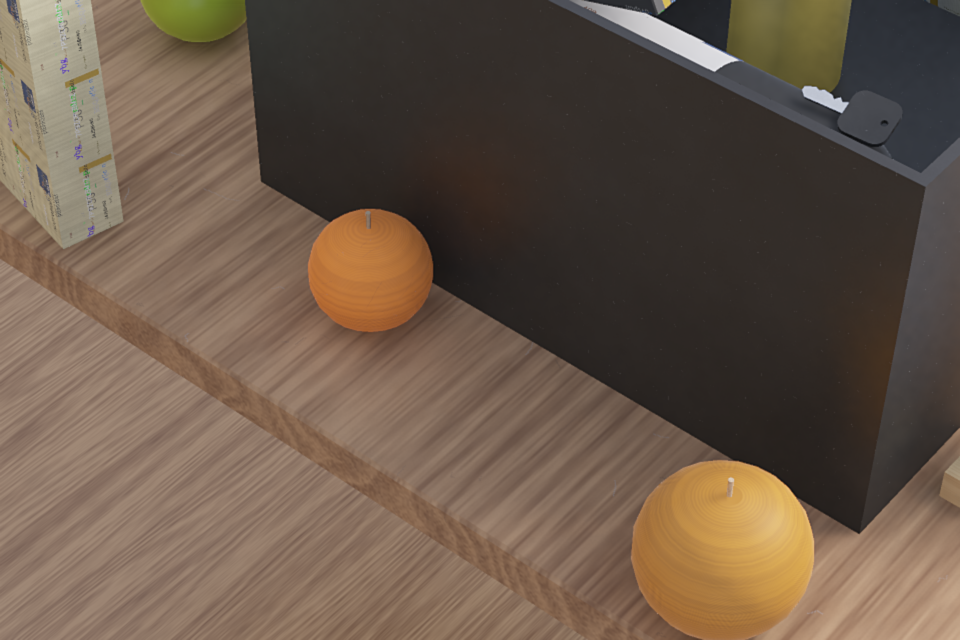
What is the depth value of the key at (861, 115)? approximately 1.12 m
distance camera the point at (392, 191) approximately 1.15 m
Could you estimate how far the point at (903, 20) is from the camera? approximately 1.34 m
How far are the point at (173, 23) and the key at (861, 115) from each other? approximately 0.42 m
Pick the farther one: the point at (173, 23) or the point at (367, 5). the point at (173, 23)
